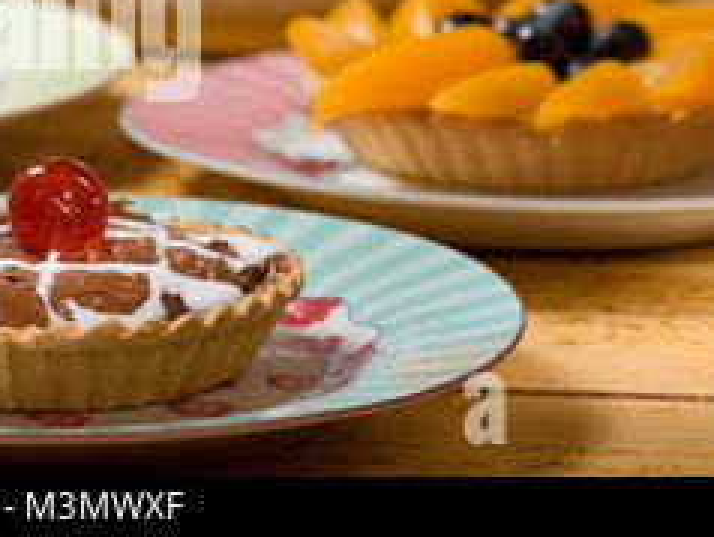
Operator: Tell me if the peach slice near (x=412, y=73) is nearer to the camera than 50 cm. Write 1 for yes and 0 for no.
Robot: 0
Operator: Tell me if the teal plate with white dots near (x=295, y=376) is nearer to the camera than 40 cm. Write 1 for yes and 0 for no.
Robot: 0
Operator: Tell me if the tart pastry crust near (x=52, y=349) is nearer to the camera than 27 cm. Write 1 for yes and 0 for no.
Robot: 0
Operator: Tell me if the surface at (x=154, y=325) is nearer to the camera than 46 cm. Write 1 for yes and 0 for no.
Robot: 0
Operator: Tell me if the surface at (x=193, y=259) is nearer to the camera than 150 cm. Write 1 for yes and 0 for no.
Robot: 1
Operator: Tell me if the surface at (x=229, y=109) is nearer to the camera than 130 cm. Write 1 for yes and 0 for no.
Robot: 1
